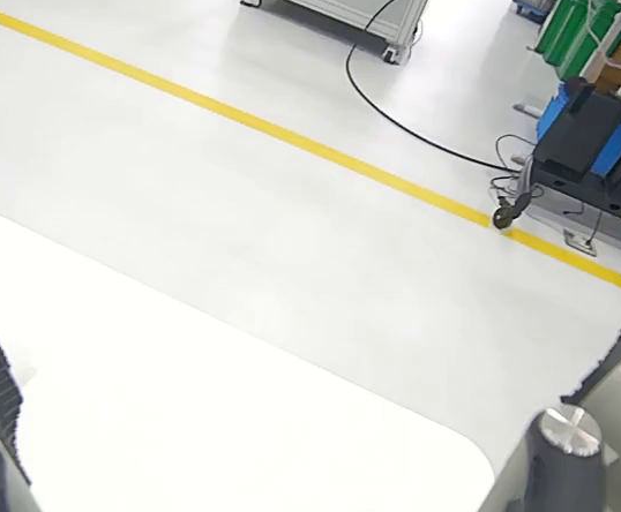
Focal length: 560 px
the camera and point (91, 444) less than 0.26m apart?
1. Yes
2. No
2.

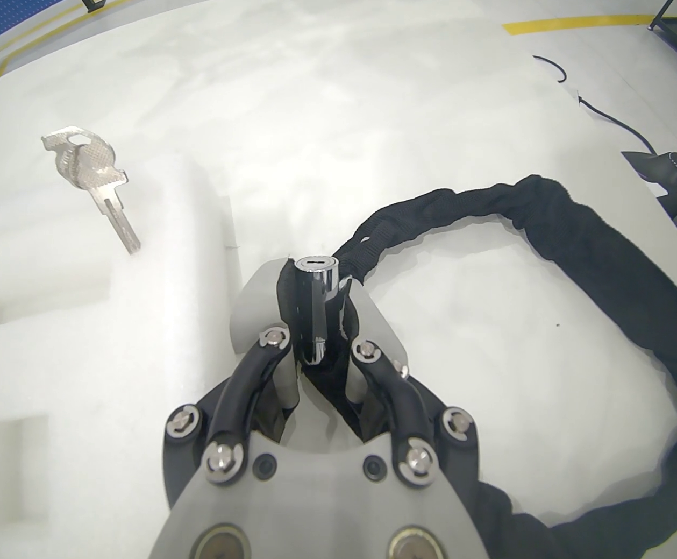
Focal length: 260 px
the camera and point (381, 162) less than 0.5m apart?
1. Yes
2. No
1.

